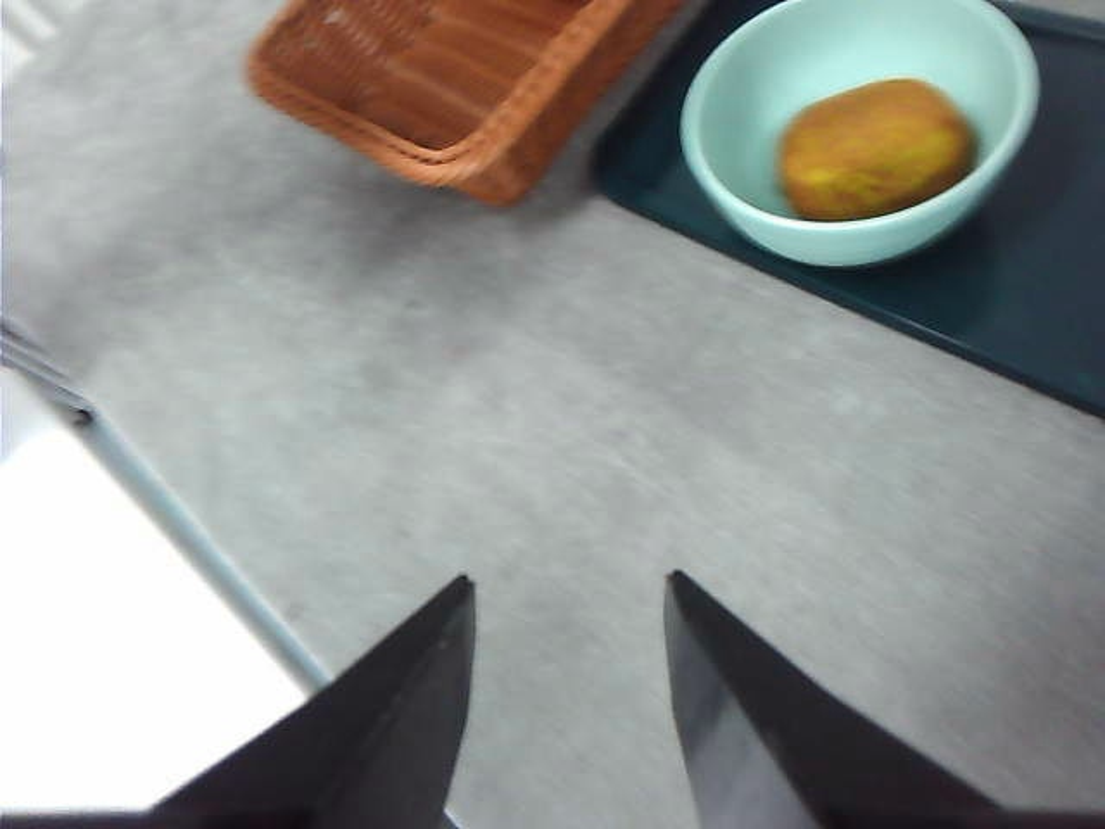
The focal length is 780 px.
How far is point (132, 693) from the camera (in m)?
0.351
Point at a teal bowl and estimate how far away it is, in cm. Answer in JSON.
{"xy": [807, 50], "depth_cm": 33.3}
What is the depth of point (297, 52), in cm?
43.6
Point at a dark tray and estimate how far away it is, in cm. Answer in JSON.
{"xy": [1007, 292], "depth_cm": 29.6}
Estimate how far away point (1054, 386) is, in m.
0.275
